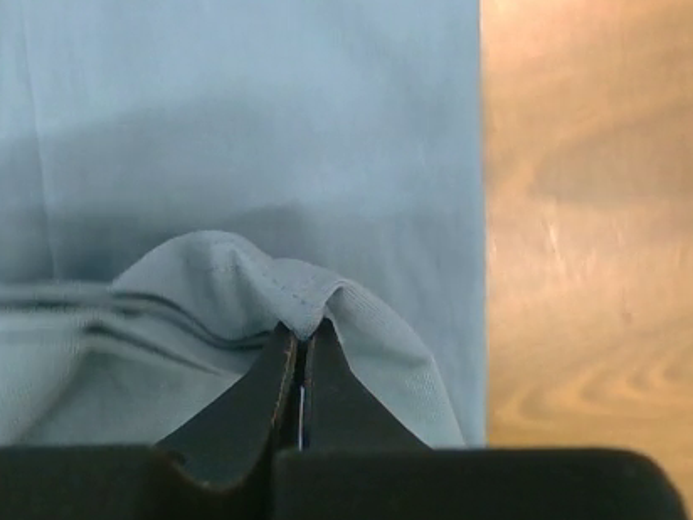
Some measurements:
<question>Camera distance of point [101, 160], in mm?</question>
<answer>178</answer>
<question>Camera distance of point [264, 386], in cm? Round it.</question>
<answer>11</answer>
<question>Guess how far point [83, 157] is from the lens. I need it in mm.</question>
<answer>178</answer>
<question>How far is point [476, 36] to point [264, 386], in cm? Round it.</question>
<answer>12</answer>
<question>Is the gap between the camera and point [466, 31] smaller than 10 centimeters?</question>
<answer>no</answer>
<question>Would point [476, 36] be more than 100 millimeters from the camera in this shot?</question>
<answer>yes</answer>
